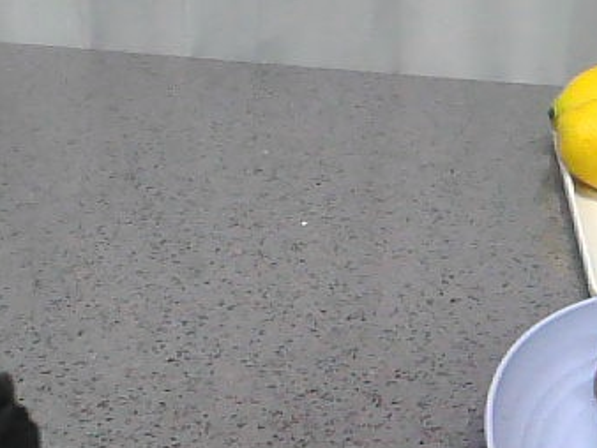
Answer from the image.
Is the surface at x=352, y=66 less than 40 cm out from the lens?
A: Yes
B: No
Answer:
B
Is the surface at x=76, y=14 less than 120 cm out from the lens?
A: Yes
B: No
Answer:
A
Is the surface at x=230, y=293 less than 20 cm out from the lens?
A: Yes
B: No
Answer:
B
Is the surface at x=357, y=406 less than 50 cm out from the lens?
A: No
B: Yes
Answer:
B
